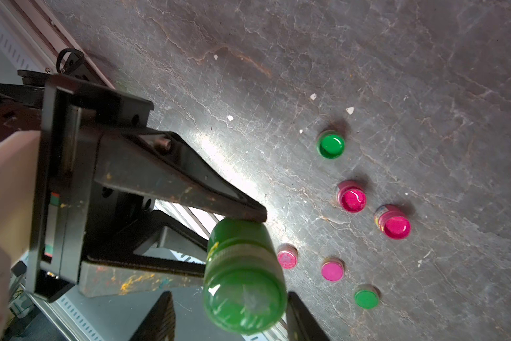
How wide must the gripper open to fit around the green paint jar at <237, 240>?
A. 3.2cm
B. 1.2cm
C. 1.9cm
D. 5.2cm
A

The loose pots at <351, 198> and the green paint jar at <237, 240>: which of them is farther from the lens?
A. the green paint jar
B. the loose pots
B

How far is the loose pots at <351, 198> away from the green paint jar at <237, 240>?
A. 51.1cm
B. 24.3cm
C. 107.5cm
D. 11.5cm
B

Depth estimate for the tabletop at <432, 74>, please.
A. 17.4cm
B. 25.1cm
B

